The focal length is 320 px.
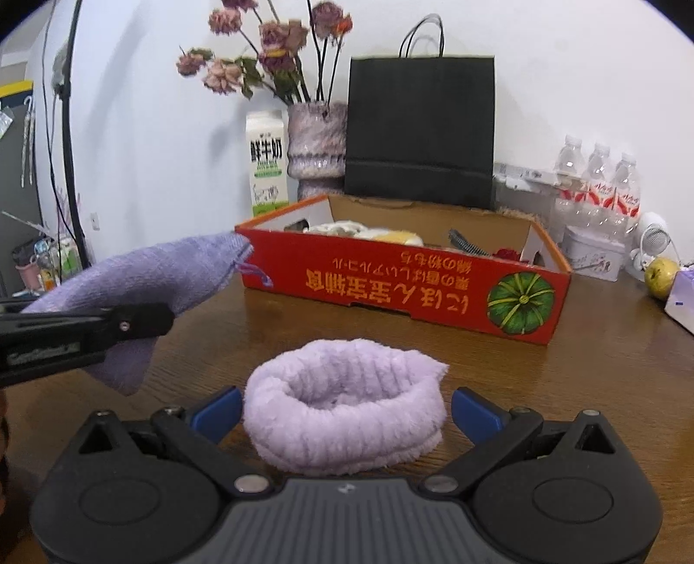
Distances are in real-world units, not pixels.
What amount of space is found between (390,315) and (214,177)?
759 mm

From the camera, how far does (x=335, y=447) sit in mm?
122

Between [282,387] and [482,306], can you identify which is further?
[482,306]

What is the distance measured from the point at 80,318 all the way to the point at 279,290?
0.244m

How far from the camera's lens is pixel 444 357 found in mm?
246

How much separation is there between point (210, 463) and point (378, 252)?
237 mm

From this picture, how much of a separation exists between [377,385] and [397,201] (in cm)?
39.0

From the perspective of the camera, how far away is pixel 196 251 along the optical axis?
182 millimetres

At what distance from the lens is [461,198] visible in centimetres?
48.1

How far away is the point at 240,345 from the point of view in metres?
0.260

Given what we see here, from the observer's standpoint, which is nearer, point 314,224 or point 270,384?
point 270,384

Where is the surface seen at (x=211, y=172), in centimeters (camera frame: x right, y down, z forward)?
(-38.9, -40.0, 79.8)

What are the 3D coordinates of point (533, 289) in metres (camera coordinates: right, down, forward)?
(0.152, -0.020, 0.234)

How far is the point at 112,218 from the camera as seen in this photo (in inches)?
43.15

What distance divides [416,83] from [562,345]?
45.1 centimetres

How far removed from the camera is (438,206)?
450 mm

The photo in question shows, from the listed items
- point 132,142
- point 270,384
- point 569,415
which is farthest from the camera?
point 132,142

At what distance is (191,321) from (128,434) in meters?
0.254

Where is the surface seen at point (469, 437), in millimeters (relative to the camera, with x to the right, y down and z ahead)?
(48, 49, 114)

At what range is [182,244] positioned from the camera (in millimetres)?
178

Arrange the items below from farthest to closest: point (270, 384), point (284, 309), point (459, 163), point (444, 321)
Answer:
point (459, 163)
point (284, 309)
point (444, 321)
point (270, 384)

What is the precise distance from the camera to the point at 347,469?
0.130 m

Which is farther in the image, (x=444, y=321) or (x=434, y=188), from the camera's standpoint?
(x=434, y=188)
